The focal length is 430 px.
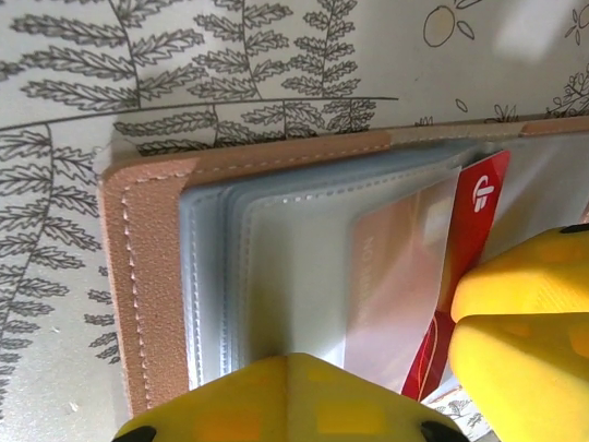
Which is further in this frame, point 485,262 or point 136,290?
point 485,262

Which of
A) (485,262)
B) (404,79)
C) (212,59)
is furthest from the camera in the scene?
(485,262)

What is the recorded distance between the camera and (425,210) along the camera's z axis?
0.325ft

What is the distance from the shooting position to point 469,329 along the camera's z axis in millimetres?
100

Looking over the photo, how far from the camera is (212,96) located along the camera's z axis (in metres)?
0.07

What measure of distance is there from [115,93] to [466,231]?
3.57 inches

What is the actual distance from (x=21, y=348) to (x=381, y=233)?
73mm

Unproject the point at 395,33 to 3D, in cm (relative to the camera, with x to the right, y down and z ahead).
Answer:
(1.9, -3.6, 8.2)

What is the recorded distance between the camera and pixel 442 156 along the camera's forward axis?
9.6 cm

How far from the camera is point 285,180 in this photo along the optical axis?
0.08m

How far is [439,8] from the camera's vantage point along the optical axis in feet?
0.28

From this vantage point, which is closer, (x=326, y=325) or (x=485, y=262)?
(x=326, y=325)

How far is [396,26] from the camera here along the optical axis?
0.268ft

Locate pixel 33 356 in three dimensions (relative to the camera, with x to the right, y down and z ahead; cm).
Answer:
(-4.7, 2.4, 7.4)

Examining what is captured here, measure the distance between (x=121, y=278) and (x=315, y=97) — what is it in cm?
4.8

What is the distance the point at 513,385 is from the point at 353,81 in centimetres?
7.0

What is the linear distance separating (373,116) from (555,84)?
2.51 inches

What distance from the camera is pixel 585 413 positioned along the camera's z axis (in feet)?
0.25

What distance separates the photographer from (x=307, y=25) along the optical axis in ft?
0.24

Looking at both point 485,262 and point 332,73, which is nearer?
point 332,73

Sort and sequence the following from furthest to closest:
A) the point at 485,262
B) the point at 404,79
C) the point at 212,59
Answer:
the point at 485,262 > the point at 404,79 > the point at 212,59

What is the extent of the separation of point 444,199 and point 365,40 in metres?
0.04

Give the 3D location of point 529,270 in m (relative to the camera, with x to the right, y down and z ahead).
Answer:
(0.062, 0.013, 0.113)
